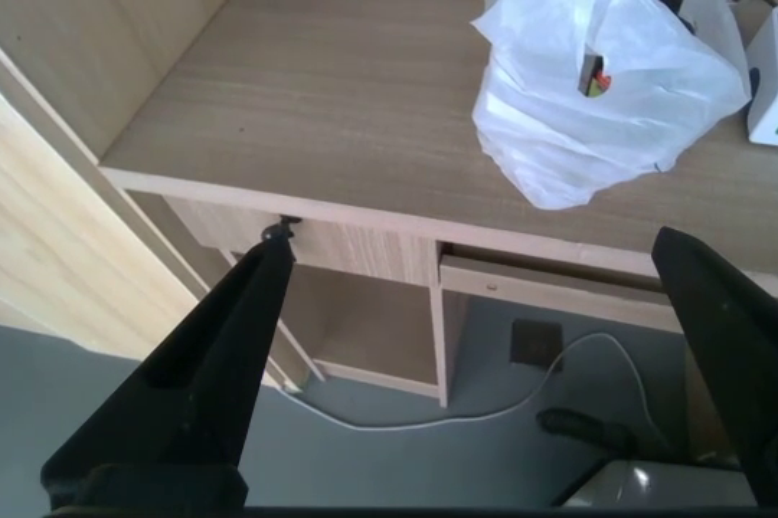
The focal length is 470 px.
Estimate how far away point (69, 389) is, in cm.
112.3
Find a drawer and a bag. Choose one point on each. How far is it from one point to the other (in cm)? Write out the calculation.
Drawer: pixel (379, 253), depth: about 48.5 cm
Bag: pixel (572, 143), depth: about 34.6 cm
Gap across the image: about 17.3 cm
Depth gap = 48.5 - 34.6 = 13.9 cm
Total distance = sqrt(gap across the image^2 + depth gap^2) = sqrt(17.3^2 + 13.9^2) = 22.2 cm
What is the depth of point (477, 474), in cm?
93.1
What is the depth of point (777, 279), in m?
0.358
